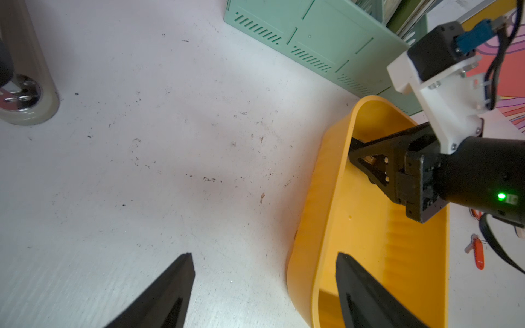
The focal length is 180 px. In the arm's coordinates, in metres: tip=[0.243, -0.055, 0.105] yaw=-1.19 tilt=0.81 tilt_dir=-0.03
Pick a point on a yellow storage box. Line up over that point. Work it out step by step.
Yellow storage box: pixel (352, 221)
Spot straight below the gripper: (226, 240)
Gap right in the picture: about 0.164 m
Gap up in the picture: about 0.013 m
Picture right, in the arm's axes = (cos(yaw), sin(yaw)) = (cos(-1.19), sin(-1.19)) = (0.372, -0.928)
Picture up, in the arm's axes = (-sin(yaw), cos(yaw)) = (0.928, 0.372)
Move = gap right * picture right + gap up * picture up = 0.164 * (0.372, -0.928) + 0.013 * (0.928, 0.372) = (0.073, -0.147) m
Goal = tip + move = (0.243, -0.055) + (0.073, -0.147) = (0.316, -0.202) m
Distance to move = sqrt(0.073^2 + (-0.147)^2) = 0.164 m
Lined up before moving (within 0.02 m)? 0.164 >= 0.02, so no
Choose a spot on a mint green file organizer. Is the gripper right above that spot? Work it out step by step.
Mint green file organizer: pixel (325, 33)
Spot straight below the gripper: (226, 240)
Gap right in the picture: about 0.093 m
Gap up in the picture: about 0.214 m
Picture right, in the arm's axes = (cos(yaw), sin(yaw)) = (cos(-1.19), sin(-1.19)) = (0.372, -0.928)
Picture up, in the arm's axes = (-sin(yaw), cos(yaw)) = (0.928, 0.372)
Move = gap right * picture right + gap up * picture up = 0.093 * (0.372, -0.928) + 0.214 * (0.928, 0.372) = (0.233, -0.007) m
Goal = tip + move = (0.243, -0.055) + (0.233, -0.007) = (0.476, -0.062) m
Distance to move = sqrt(0.233^2 + (-0.007)^2) = 0.233 m
Lined up (within 0.02 m)? 0.233 >= 0.02, so no
